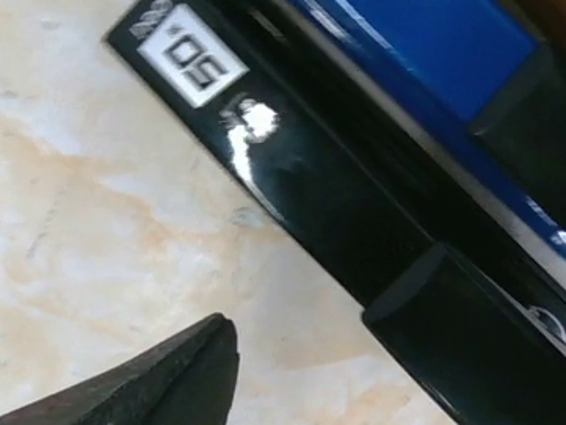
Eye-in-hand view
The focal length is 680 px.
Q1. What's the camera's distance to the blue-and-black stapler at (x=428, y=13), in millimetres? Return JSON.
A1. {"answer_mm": 136}

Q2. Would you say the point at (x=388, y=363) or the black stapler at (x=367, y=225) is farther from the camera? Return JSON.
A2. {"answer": "point at (x=388, y=363)"}

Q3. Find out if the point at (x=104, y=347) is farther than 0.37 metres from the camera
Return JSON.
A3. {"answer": false}

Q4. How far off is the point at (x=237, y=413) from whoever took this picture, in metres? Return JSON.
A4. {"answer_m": 0.210}

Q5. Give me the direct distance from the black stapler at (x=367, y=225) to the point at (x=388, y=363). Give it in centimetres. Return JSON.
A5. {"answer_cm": 7.3}

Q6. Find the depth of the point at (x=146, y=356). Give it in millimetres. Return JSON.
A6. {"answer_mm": 121}

